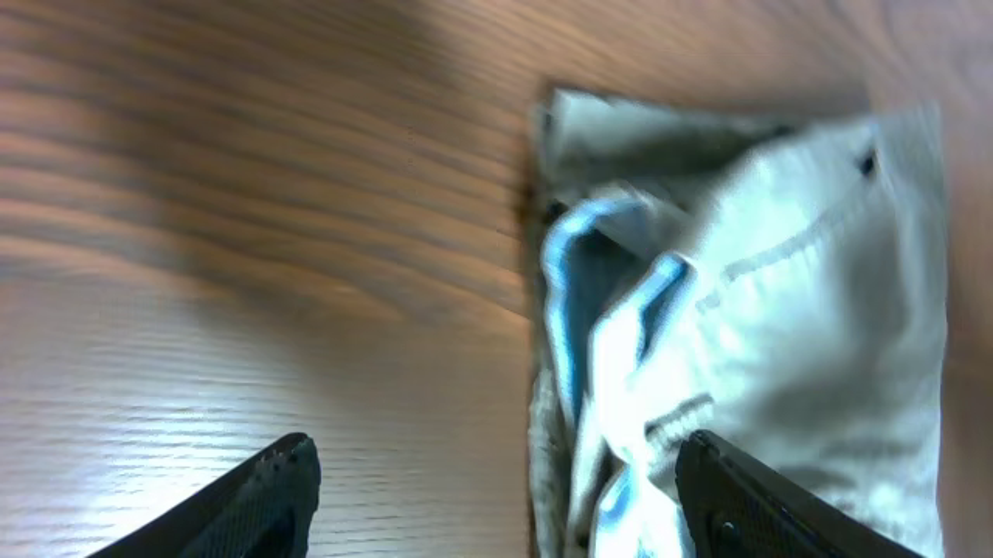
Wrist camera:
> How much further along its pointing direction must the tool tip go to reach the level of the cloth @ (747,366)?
5.3 inches
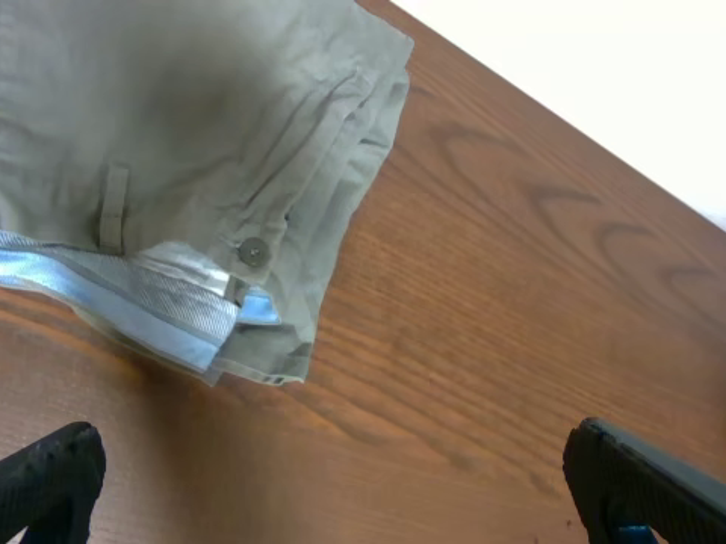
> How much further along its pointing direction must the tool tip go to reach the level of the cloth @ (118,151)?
7.7 inches
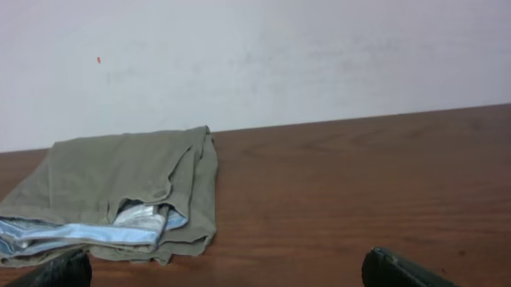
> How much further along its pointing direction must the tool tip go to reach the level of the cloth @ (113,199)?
10.0 inches
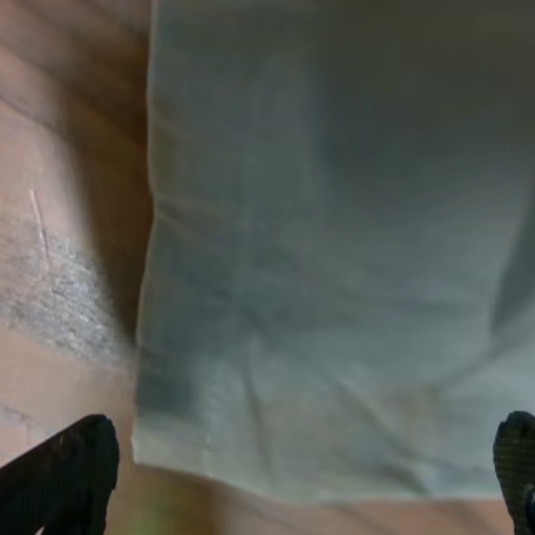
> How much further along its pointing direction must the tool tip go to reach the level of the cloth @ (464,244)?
1.0 inches
